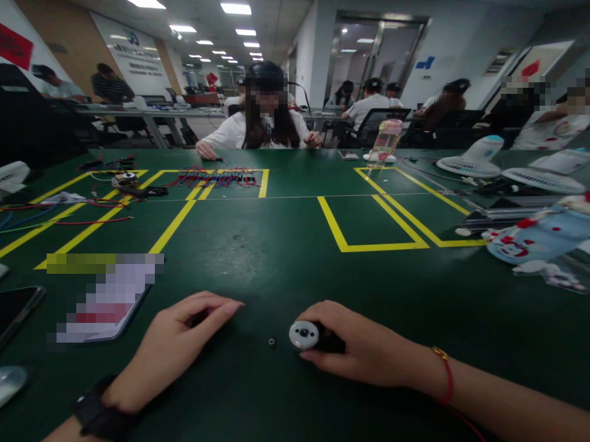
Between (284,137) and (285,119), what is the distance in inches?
5.27

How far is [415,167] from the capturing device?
0.812 meters

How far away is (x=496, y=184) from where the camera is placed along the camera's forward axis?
0.618 meters

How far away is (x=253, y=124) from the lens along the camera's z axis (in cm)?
101.0

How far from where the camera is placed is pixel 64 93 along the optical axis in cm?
268.3

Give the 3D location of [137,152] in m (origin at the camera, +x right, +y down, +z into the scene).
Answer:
(-0.768, -0.444, 0.915)

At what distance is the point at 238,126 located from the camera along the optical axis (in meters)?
1.033

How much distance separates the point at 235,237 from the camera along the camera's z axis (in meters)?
0.417

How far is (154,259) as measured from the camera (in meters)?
0.348

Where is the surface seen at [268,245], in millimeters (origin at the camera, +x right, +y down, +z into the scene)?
(-55, 67, 393)

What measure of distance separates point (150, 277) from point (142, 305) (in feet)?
0.230

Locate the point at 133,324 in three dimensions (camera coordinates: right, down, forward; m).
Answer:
(-0.218, 0.185, 0.258)

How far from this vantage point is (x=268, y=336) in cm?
24.6

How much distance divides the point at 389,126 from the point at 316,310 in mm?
784

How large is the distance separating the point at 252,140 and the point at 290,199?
0.721 metres

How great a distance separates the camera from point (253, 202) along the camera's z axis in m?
0.547

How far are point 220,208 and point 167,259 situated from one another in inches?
8.53

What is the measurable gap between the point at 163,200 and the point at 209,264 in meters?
0.348
